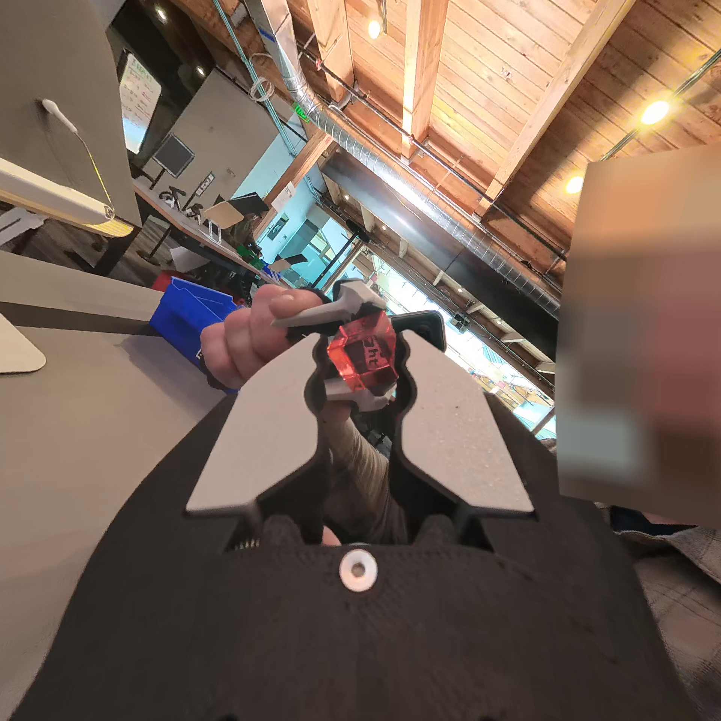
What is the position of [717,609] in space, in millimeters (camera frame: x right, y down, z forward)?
(242, 169, 205)

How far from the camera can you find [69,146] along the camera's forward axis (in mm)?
295

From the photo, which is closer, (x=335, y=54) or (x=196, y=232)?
(x=196, y=232)

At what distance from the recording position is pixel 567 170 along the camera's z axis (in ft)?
9.575

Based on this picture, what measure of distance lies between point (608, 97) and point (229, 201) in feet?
9.751

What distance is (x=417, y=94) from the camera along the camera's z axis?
308.2 centimetres

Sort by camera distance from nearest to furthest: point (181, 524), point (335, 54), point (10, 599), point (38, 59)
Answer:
point (181, 524), point (10, 599), point (38, 59), point (335, 54)

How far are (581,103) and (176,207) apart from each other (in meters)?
3.381

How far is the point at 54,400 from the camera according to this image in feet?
1.004

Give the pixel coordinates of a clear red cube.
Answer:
(362, 357)

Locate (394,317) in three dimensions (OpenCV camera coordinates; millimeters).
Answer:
(31, -39, 275)

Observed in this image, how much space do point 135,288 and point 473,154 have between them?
4215 millimetres

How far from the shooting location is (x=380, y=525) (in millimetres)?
402

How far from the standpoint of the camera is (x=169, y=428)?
1.269 ft

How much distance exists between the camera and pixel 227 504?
62 mm

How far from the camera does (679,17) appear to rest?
1712 millimetres

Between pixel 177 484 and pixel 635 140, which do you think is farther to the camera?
pixel 635 140

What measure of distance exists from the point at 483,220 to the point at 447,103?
1.402 m
